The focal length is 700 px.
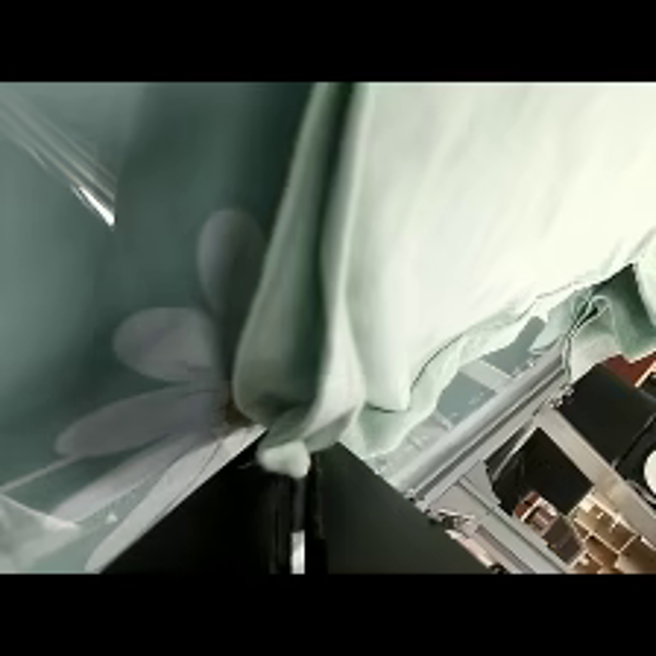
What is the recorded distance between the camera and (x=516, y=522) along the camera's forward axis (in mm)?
422

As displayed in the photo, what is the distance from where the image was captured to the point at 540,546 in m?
0.413
